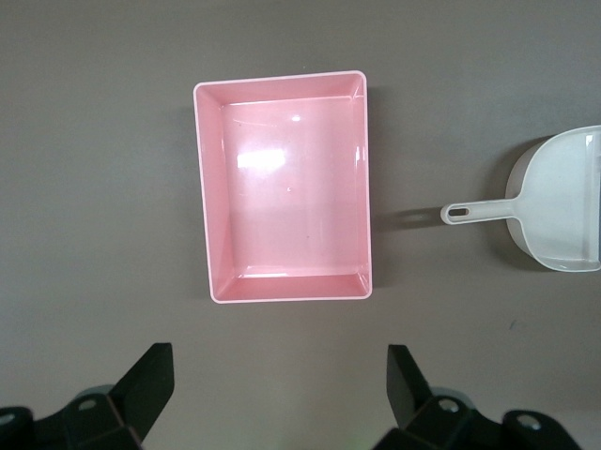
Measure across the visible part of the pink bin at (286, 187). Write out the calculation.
True size: about 32.1 cm
Opposite edges: (279, 77), (286, 300)
Size in pixels = sqrt((286 - 279)^2 + (300 - 77)^2) = 223 px
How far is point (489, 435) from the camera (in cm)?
10.0
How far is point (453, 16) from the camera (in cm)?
56.9
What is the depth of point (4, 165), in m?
0.634
